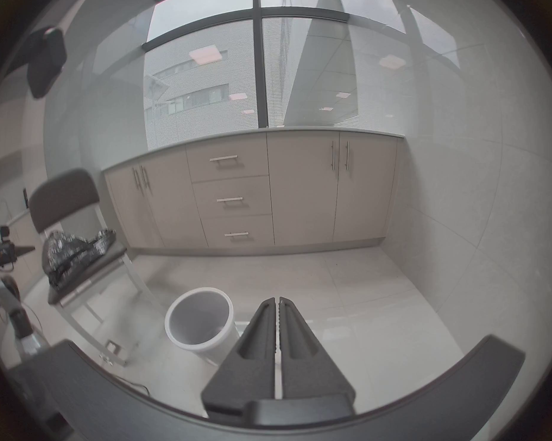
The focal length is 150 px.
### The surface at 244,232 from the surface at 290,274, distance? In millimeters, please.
Looks like 375mm.

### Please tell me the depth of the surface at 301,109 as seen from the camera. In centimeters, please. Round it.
That's 103cm.

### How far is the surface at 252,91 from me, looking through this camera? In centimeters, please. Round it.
101cm.

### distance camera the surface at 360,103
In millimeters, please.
The depth is 1007mm.

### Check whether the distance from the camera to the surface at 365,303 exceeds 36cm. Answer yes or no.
Yes

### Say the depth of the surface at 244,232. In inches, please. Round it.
Around 37in.

